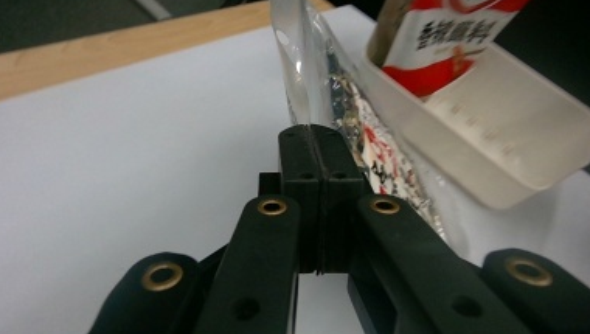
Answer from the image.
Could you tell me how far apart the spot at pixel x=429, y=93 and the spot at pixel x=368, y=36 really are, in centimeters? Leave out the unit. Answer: 17.2
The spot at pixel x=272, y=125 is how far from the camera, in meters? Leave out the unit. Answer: 0.325
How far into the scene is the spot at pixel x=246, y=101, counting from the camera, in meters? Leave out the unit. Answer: 0.333
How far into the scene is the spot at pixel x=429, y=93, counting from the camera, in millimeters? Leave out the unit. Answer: 407
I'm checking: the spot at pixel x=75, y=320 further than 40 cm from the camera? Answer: no
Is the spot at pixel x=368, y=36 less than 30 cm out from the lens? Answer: no
